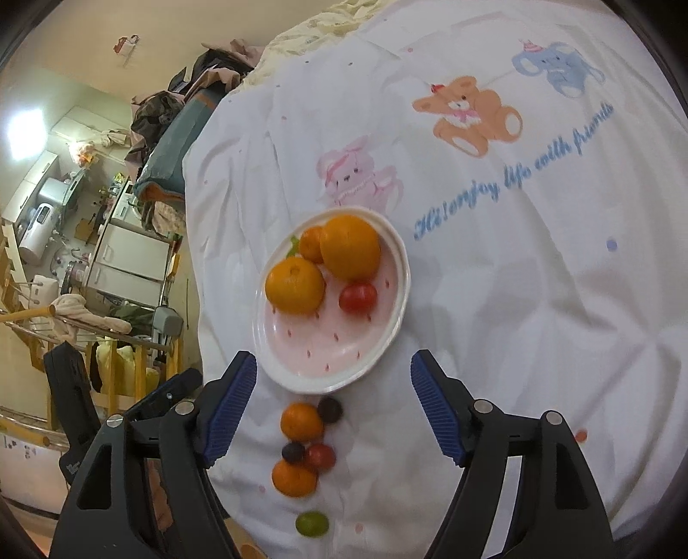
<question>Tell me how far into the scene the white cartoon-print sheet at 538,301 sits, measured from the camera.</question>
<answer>around 151 mm</answer>
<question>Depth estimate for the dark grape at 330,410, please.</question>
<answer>around 225 mm</answer>
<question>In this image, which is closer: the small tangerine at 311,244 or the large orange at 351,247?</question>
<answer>the large orange</answer>
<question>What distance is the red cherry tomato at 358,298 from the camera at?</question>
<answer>around 234 mm</answer>
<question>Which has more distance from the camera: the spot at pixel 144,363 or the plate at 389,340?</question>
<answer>the spot at pixel 144,363</answer>
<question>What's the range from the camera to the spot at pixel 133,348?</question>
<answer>around 1641 mm</answer>
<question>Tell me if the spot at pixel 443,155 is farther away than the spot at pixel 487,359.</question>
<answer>yes</answer>
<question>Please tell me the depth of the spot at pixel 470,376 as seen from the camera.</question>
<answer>around 161 mm</answer>
